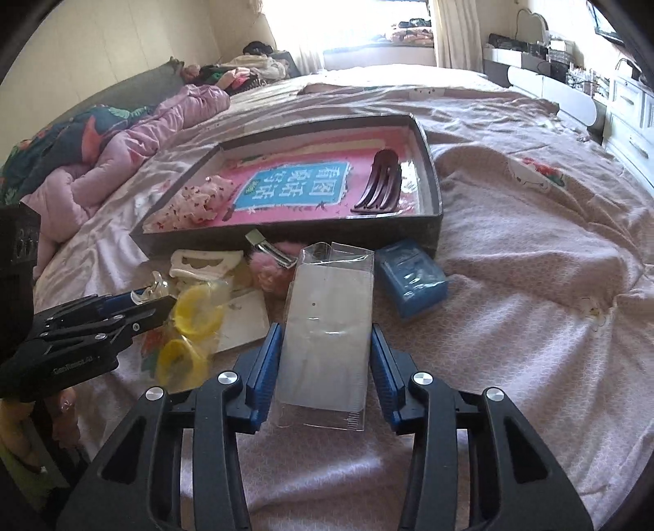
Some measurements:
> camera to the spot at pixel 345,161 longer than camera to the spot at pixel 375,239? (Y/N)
Y
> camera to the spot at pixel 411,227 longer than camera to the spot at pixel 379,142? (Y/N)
N
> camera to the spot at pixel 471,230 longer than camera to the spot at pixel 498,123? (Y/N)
N
